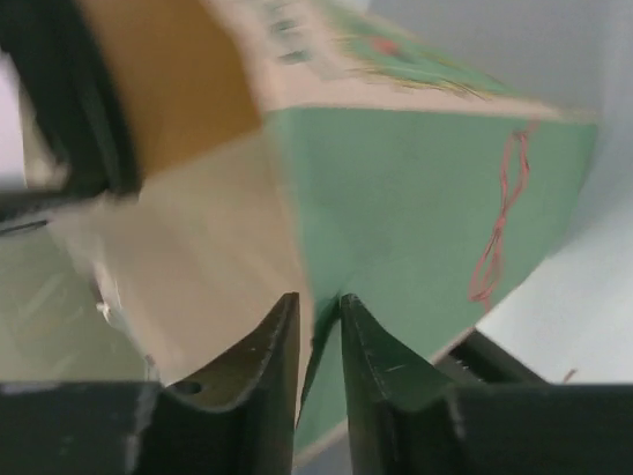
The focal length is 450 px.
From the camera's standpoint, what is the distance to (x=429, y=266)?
184 mm

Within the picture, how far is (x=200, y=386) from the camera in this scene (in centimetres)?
7.5

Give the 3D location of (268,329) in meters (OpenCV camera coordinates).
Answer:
(-0.011, 0.021, 0.107)

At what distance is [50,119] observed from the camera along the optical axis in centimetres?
16.3

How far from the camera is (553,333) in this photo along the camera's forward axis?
0.355m

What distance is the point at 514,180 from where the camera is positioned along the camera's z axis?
223 millimetres

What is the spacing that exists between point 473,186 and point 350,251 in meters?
0.078

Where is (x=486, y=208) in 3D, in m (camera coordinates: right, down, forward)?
(0.079, -0.014, 0.211)

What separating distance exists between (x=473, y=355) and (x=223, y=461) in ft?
1.321

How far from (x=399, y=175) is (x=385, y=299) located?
0.149 ft

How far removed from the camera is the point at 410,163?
0.154m

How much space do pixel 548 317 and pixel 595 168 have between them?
4.79 inches

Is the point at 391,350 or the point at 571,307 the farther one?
the point at 571,307

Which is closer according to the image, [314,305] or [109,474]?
[109,474]

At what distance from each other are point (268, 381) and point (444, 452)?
0.050 metres

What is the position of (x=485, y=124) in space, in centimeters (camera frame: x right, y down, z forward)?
(6.9, -4.7, 18.4)

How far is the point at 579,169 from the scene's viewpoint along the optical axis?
0.970ft

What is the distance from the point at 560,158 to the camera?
26.2 centimetres

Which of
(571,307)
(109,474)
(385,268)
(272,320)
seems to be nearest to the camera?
(109,474)

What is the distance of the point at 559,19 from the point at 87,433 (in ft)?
1.149

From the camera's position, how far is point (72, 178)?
0.561ft

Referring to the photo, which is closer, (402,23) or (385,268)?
(385,268)

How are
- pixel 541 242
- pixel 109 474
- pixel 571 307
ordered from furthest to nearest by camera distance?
pixel 571 307, pixel 541 242, pixel 109 474
